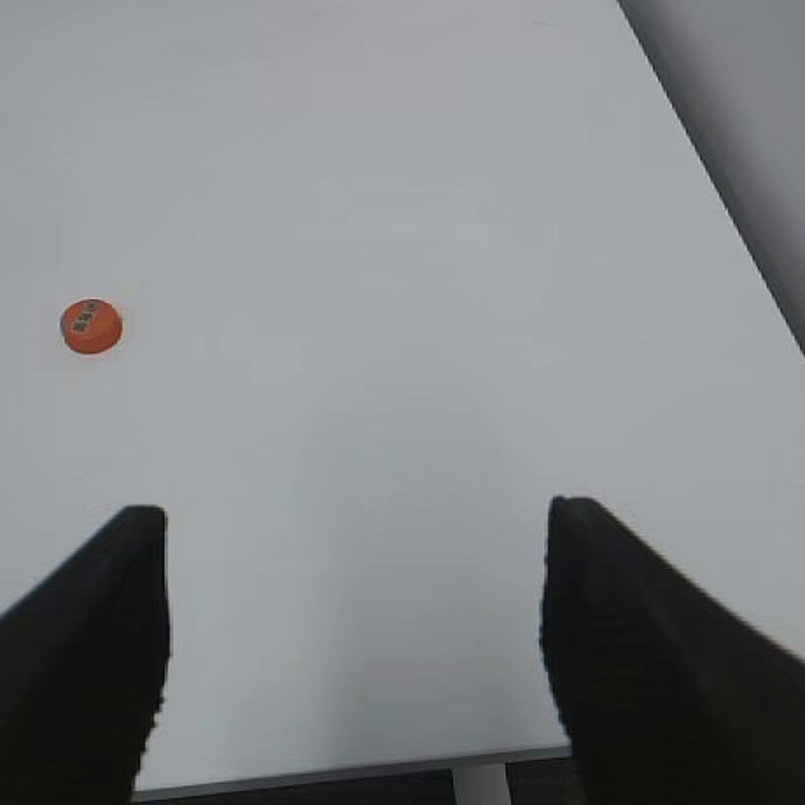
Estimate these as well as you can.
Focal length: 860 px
Operator: Is the white leg located at x=478, y=797 at a distance of less than 40 centimetres from the tips of the gripper fingers? Answer yes or no.
Robot: Yes
